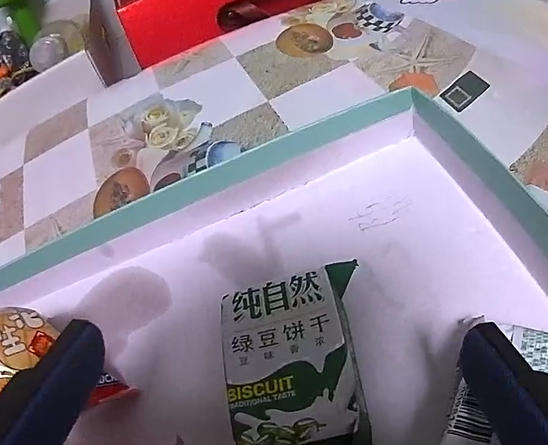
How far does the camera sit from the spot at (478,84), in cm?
Around 21.1 cm.
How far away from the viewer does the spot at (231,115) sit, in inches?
Around 10.6 in.
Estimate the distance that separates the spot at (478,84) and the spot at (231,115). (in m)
Around 0.153 m.
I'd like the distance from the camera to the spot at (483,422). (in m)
Around 0.101 m.
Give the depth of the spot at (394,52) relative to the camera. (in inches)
Around 10.4 in.
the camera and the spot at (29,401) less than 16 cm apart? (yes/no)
Yes.
